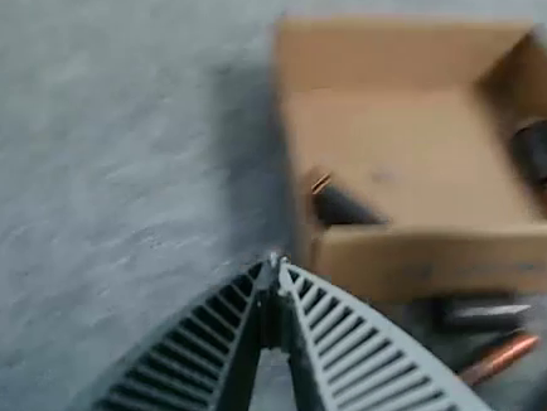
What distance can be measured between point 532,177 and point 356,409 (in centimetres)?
25.3

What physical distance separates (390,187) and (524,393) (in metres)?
0.120

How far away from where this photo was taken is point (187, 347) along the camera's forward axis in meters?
0.104

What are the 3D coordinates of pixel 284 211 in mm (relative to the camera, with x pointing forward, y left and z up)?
(293, -6, -3)

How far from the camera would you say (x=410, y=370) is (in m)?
0.094

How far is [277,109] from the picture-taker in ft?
1.127

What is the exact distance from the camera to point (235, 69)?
36.9cm

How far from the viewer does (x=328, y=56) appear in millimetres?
322

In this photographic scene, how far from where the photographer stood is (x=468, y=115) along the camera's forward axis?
0.343 metres

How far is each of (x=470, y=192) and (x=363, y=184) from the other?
0.058m

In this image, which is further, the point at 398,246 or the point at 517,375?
the point at 517,375

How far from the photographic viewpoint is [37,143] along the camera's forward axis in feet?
1.053

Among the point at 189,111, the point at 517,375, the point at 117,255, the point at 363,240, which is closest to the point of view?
the point at 363,240

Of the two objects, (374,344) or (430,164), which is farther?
(430,164)

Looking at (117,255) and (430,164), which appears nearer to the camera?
(117,255)

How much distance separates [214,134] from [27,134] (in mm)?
103

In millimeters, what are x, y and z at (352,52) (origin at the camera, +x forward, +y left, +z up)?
(322, -45, 88)

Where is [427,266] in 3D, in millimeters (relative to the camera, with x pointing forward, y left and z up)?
(229, -63, -25)

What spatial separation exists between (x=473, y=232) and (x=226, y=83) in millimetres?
199

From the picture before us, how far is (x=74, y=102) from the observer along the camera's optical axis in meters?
0.344

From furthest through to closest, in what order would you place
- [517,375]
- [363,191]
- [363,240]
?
[363,191], [517,375], [363,240]

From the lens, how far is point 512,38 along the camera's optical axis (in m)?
0.326

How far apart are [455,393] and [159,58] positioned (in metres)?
0.330
